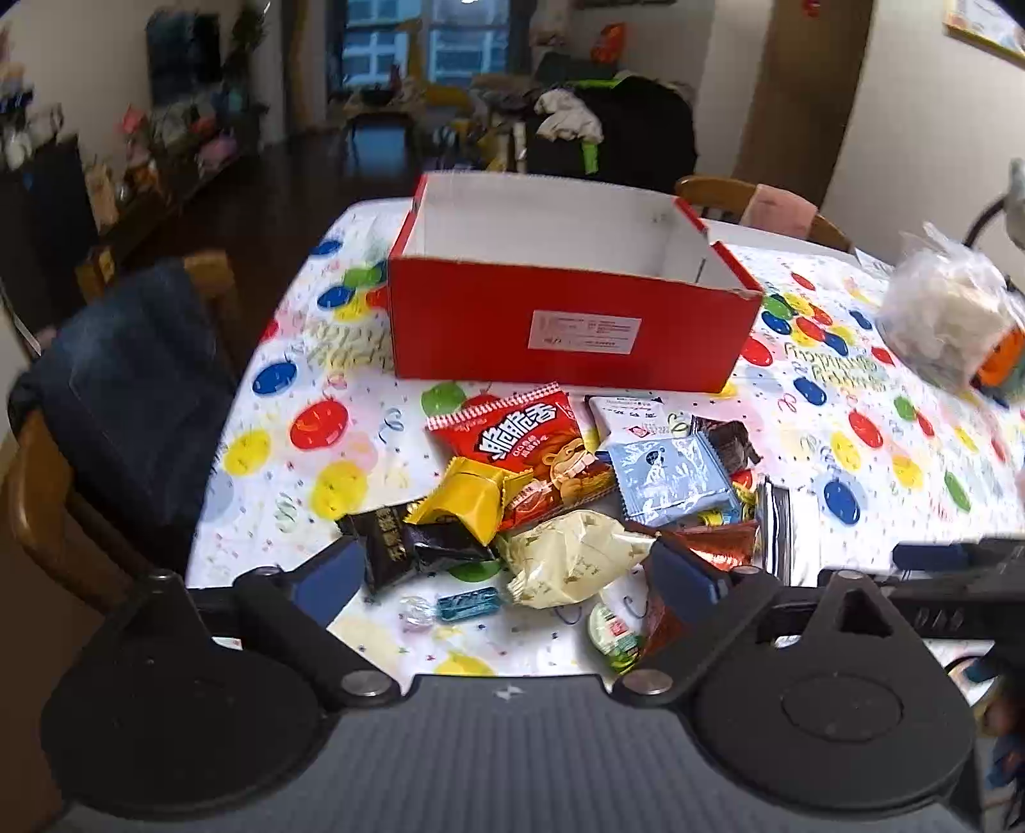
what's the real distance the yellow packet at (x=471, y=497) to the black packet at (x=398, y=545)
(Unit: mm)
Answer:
49 mm.
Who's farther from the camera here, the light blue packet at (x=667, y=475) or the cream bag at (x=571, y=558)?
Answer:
The light blue packet.
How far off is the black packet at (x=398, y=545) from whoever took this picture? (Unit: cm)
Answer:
25.1 cm.
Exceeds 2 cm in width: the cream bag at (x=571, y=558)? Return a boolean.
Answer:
True
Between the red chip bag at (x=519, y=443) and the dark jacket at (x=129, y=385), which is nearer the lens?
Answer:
The red chip bag.
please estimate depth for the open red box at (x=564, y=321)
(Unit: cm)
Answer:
33.7 cm.
